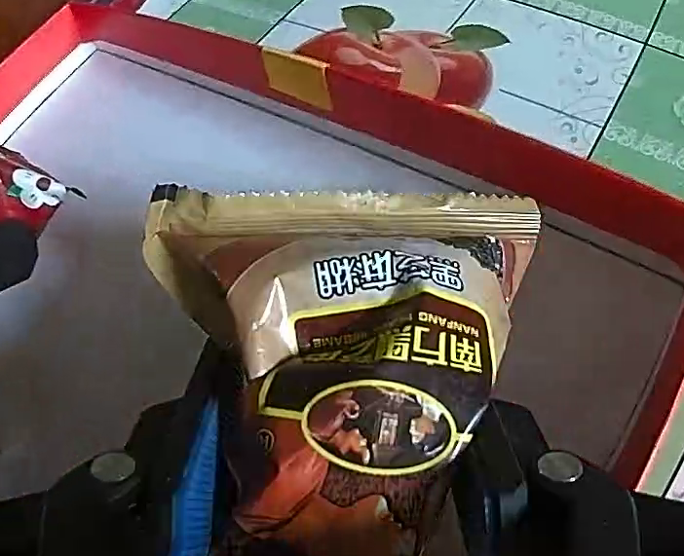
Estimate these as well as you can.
how far away is the spot at pixel (x=625, y=328) from the camera in this shot
Reply in plain English.

13.0 centimetres.

Report the depth value at the spot at pixel (x=111, y=315). Reply in plain English.

16.9 centimetres, roughly.

Tell me the distance from the viewpoint to the spot at pixel (x=621, y=281). Reply in plain English.

Around 13.5 centimetres.

Could you figure out which of the spot at pixel (x=132, y=289) and the spot at pixel (x=359, y=376) is farther away? Reply in plain English.

The spot at pixel (x=132, y=289), it's more distant.

For this photo, is the spot at pixel (x=501, y=112) or the spot at pixel (x=67, y=41) closer to the camera? Reply in plain English.

That's the spot at pixel (x=501, y=112).

If I drew a straight line from the spot at pixel (x=359, y=376) to the spot at pixel (x=132, y=289), how long would it be? Reply in plain English.

That's roughly 10.3 centimetres.

